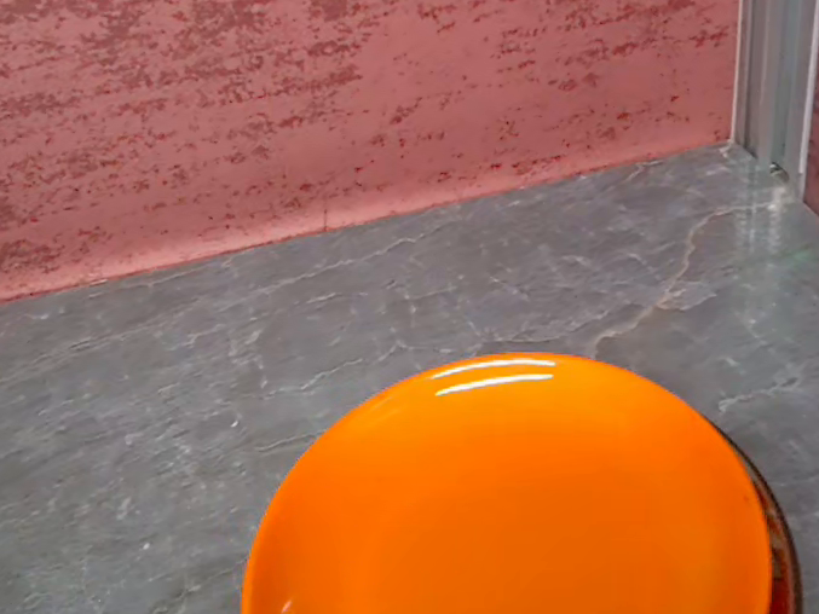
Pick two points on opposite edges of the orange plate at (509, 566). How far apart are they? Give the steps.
Actual size ≈ 14.6 cm
Edges: (243, 595), (770, 595)
Size in the image = 770 - 243 = 527 px
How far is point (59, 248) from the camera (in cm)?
48.3
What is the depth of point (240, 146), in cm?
46.7
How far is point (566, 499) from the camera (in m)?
0.27
